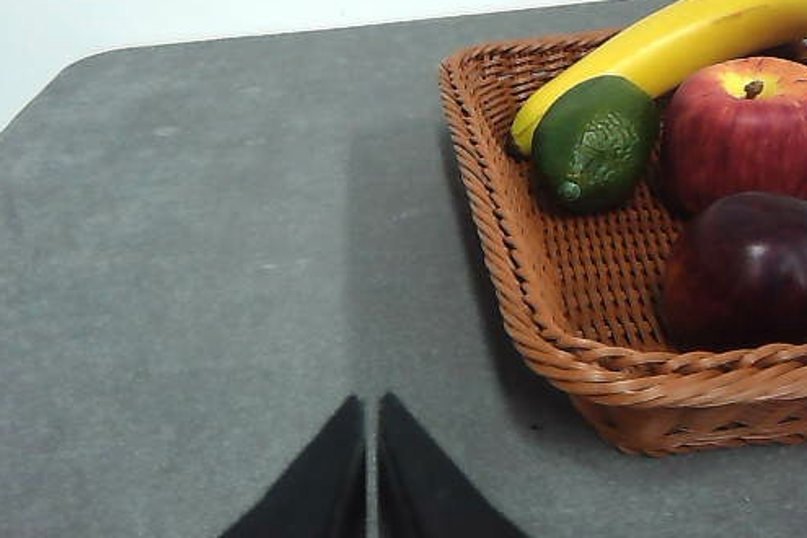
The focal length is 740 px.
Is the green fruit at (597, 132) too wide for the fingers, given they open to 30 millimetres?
Yes
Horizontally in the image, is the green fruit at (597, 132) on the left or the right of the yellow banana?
Left
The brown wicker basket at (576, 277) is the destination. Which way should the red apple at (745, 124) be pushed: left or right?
Left
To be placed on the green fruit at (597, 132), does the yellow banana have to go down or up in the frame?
Down
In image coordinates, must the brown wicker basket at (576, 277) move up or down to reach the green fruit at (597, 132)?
Up
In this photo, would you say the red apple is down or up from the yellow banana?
Down
